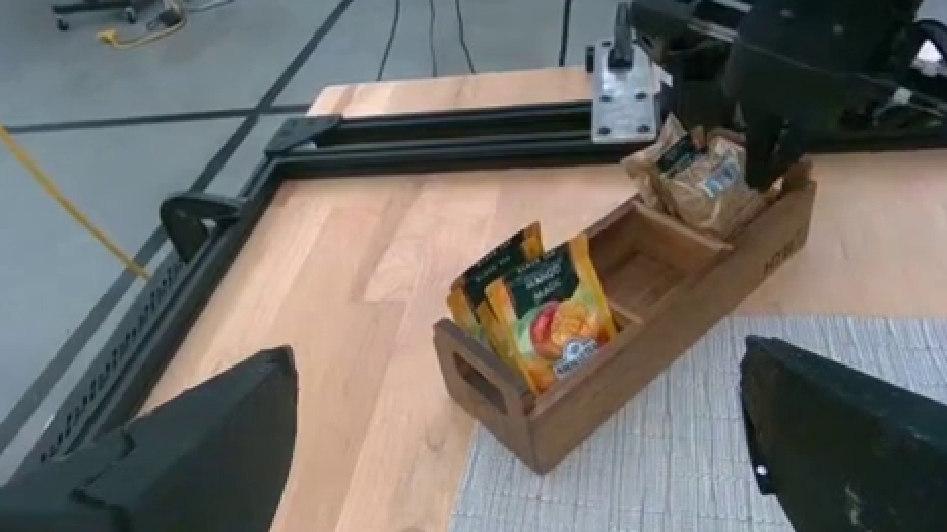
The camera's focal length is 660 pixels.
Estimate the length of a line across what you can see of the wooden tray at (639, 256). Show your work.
Physical span ≈ 8.6 cm
Edges: (590, 236), (688, 348)
Span in the image = sqrt((688 - 590)^2 + (348 - 236)^2) = 149 px
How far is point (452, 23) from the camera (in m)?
3.058
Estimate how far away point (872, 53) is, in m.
0.247
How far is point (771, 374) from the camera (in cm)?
9.6
